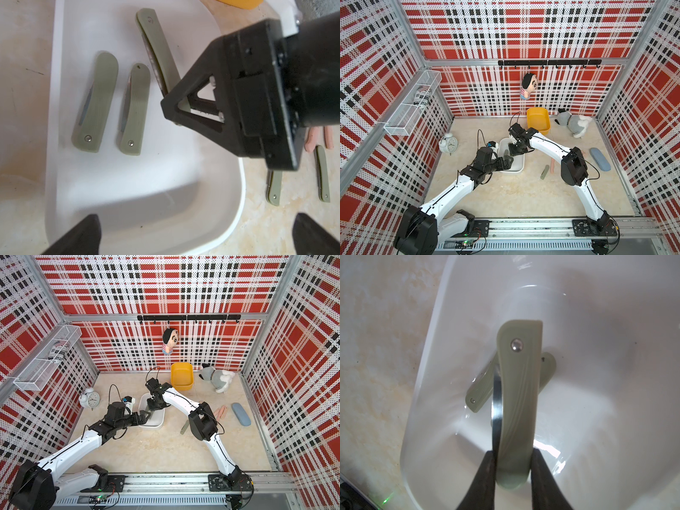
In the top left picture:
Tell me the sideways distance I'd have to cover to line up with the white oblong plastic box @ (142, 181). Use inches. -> 2.2 inches left
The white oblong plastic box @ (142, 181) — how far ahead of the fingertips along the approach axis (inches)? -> 3.7 inches
